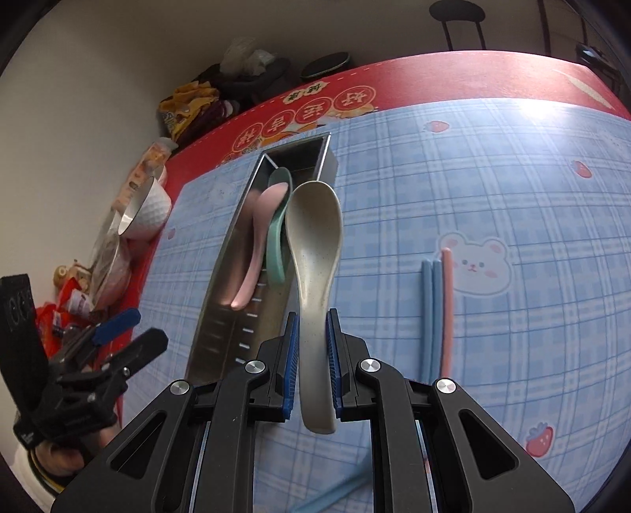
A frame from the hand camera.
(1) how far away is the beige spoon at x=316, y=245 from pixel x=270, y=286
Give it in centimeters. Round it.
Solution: 11 cm
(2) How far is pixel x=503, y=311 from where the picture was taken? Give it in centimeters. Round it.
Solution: 13 cm
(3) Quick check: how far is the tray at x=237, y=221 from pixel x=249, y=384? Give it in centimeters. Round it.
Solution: 20 cm
